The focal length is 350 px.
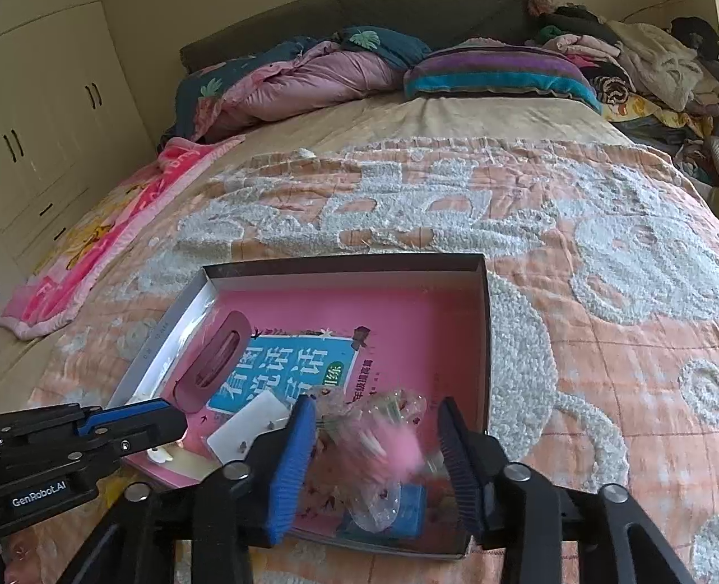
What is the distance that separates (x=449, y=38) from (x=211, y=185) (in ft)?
4.860

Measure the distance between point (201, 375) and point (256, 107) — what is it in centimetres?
115.5

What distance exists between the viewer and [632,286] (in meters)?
0.249

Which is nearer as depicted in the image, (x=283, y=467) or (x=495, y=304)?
(x=283, y=467)

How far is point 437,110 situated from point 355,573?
94.1 cm

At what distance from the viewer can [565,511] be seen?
59mm

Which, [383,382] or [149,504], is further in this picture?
[383,382]

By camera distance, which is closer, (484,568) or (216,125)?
(484,568)

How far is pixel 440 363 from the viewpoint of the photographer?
0.795ft

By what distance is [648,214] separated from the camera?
0.324 m

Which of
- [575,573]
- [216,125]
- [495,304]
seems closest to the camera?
[575,573]

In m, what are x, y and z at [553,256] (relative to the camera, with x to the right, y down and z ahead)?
(0.192, -0.038, 0.303)

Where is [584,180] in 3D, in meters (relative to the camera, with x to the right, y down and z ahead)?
(0.328, -0.173, 0.411)

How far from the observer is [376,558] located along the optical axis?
0.155 m

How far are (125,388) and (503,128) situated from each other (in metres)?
0.782

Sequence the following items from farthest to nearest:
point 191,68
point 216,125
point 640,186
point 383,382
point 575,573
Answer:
point 191,68 → point 216,125 → point 640,186 → point 383,382 → point 575,573

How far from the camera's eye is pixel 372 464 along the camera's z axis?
16.0cm

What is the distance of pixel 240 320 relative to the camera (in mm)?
307

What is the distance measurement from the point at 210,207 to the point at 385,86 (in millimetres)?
839

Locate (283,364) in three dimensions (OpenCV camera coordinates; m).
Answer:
(-0.062, 0.058, 0.273)

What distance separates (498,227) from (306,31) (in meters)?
1.868

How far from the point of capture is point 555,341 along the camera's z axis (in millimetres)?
231

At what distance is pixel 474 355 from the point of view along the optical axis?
0.239 m
